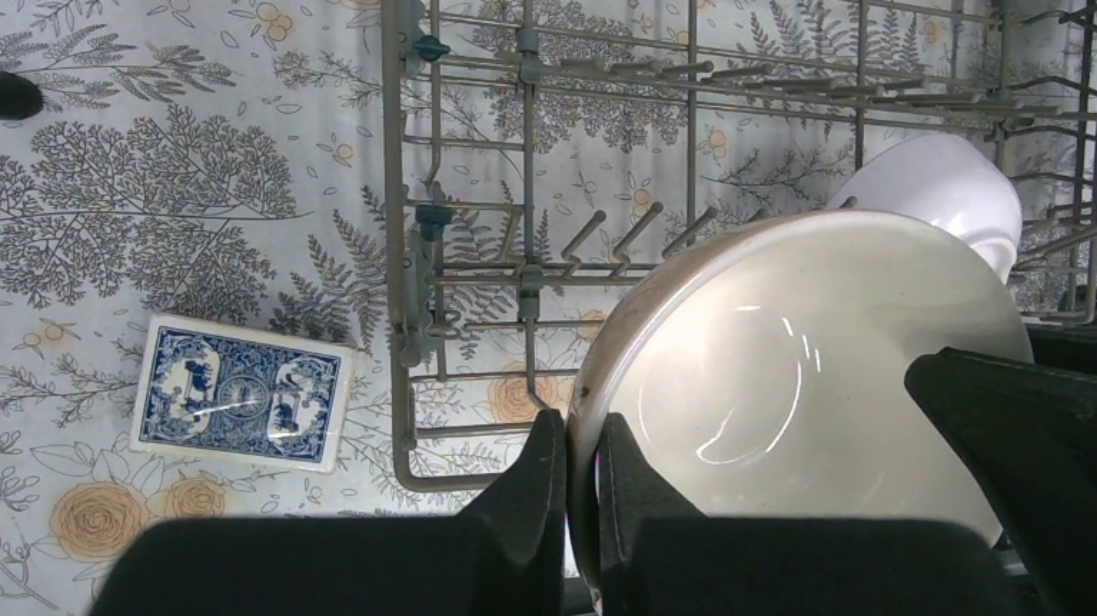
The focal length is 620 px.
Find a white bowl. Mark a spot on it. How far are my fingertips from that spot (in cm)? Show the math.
Where the fingertips would meet: at (590, 417), depth ≈ 14.9 cm
White bowl: at (931, 182), depth ≈ 27.3 cm
Ahead = object depth - fingertip depth = 27.3 - 14.9 = 12.4 cm
Right of the fingertips ≈ 15.1 cm
Down from the fingertips ≈ -8.9 cm
Total distance = √(ahead² + right² + down²) = √(12.4² + 15.1² + (-8.9)²) = 21.5 cm
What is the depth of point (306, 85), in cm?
30.3
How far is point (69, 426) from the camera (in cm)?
28.9
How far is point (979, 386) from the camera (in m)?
0.140
